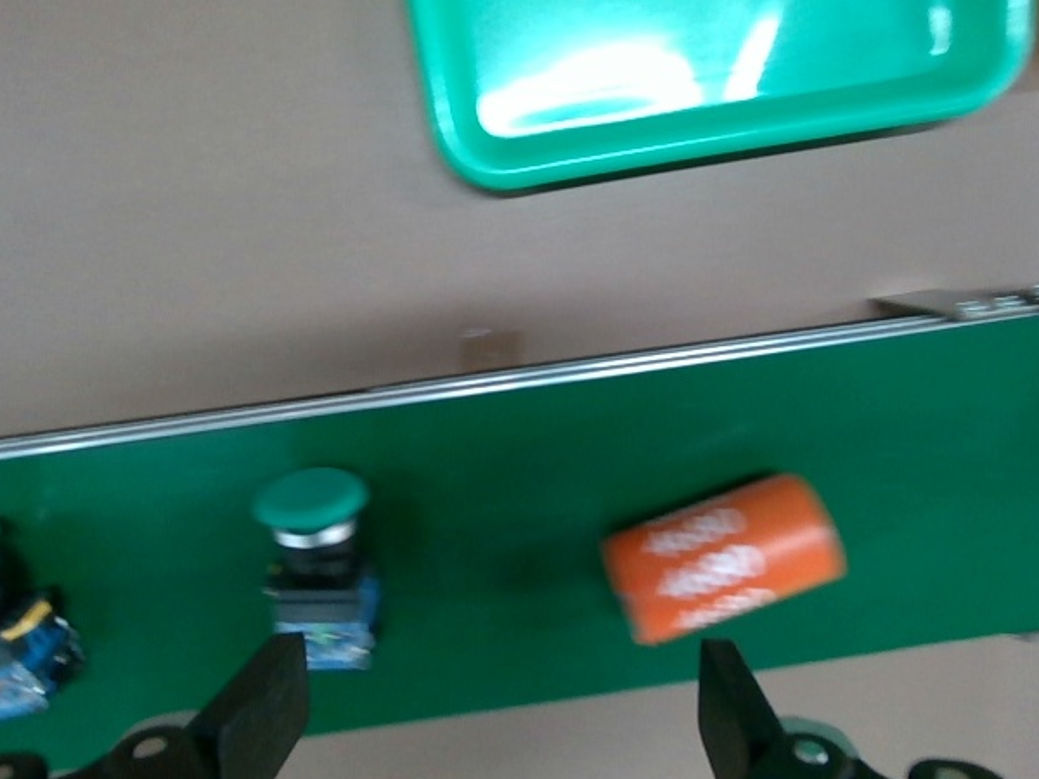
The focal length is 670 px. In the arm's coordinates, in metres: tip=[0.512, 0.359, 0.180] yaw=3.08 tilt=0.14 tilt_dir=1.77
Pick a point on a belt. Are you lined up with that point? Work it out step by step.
Belt: pixel (515, 495)
Spot straight below the gripper: (513, 487)
Offset right in the image ~ 0.000 m
Offset up in the image ~ -0.004 m
Image right, in the arm's axes = (cos(yaw), sin(yaw)) = (cos(3.08), sin(3.08)) = (-0.998, 0.062)
Image up, in the arm's axes = (-sin(yaw), cos(yaw)) = (-0.062, -0.998)
Move = offset right * image right + offset up * image up = 0.000 * (-0.998, 0.062) + (-0.004) * (-0.062, -0.998) = (0.000, 0.004) m
Target = tip + move = (0.512, 0.359) + (0.000, 0.004) = (0.512, 0.363) m
Distance to move = sqrt(0.000**2 + 0.004**2) = 0.004 m
Lined up (within 0.02 m)? 0.004 < 0.02, so yes
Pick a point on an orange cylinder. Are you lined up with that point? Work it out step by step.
Orange cylinder: pixel (724, 554)
Spot straight below the gripper: (513, 487)
Offset right in the image ~ 0.083 m
Offset up in the image ~ -0.022 m
Image right, in the arm's axes = (cos(yaw), sin(yaw)) = (cos(3.08), sin(3.08)) = (-0.998, 0.062)
Image up, in the arm's axes = (-sin(yaw), cos(yaw)) = (-0.062, -0.998)
Move = offset right * image right + offset up * image up = 0.083 * (-0.998, 0.062) + (-0.022) * (-0.062, -0.998) = (-0.081, 0.027) m
Target = tip + move = (0.512, 0.359) + (-0.081, 0.027) = (0.431, 0.386) m
Distance to move = sqrt((-0.081)**2 + 0.027**2) = 0.085 m
Lined up (within 0.02 m)? 0.085 >= 0.02, so no
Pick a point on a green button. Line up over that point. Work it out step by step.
Green button: pixel (314, 547)
Spot straight below the gripper: (513, 487)
Offset right in the image ~ -0.076 m
Offset up in the image ~ -0.016 m
Image right, in the arm's axes = (cos(yaw), sin(yaw)) = (cos(3.08), sin(3.08)) = (-0.998, 0.062)
Image up, in the arm's axes = (-sin(yaw), cos(yaw)) = (-0.062, -0.998)
Move = offset right * image right + offset up * image up = -0.076 * (-0.998, 0.062) + (-0.016) * (-0.062, -0.998) = (0.077, 0.011) m
Target = tip + move = (0.512, 0.359) + (0.077, 0.011) = (0.589, 0.370) m
Distance to move = sqrt(0.077**2 + 0.011**2) = 0.078 m
Lined up before the move (within 0.02 m)? 0.078 >= 0.02, so no
